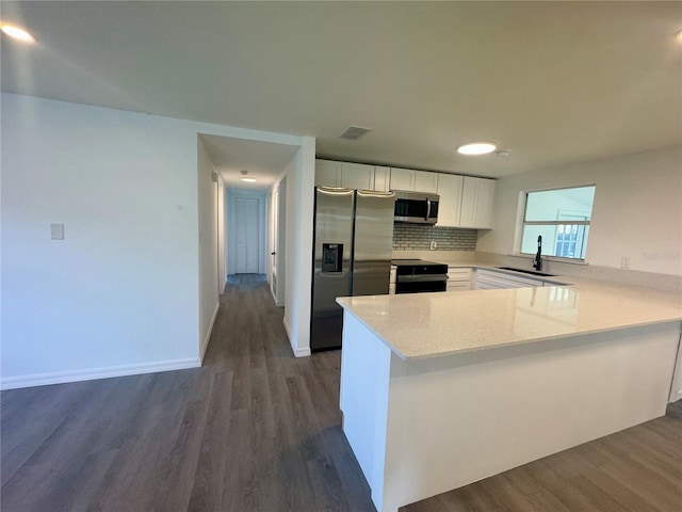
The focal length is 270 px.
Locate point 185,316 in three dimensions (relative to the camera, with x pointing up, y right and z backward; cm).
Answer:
(-56, -145, -254)

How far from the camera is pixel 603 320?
1.51 m

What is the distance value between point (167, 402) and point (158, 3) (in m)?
2.43

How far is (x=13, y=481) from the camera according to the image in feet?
4.59

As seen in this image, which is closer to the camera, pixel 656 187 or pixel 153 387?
pixel 153 387

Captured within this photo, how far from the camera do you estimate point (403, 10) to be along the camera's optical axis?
112 centimetres

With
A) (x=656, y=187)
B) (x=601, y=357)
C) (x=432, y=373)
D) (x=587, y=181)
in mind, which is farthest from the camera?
(x=587, y=181)

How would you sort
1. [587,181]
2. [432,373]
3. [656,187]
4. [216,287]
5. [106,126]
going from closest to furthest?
1. [432,373]
2. [106,126]
3. [656,187]
4. [587,181]
5. [216,287]

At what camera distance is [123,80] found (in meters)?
1.74

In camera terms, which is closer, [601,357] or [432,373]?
[432,373]

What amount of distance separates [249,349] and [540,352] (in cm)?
266

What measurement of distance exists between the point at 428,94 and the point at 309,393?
2.41 m

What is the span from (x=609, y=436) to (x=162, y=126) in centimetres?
413

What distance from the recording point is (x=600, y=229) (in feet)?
10.2

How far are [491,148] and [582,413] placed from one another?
2095 mm

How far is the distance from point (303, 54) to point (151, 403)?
8.44 ft

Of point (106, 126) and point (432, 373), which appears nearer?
point (432, 373)

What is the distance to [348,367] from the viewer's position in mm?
1733

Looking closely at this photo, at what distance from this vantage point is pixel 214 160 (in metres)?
3.44

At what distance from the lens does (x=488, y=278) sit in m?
3.88

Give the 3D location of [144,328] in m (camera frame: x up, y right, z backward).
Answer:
(-0.64, -1.75, -2.42)

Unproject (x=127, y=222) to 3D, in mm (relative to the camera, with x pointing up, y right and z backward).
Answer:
(284, -1810, -2303)

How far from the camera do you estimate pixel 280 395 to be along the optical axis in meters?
2.23
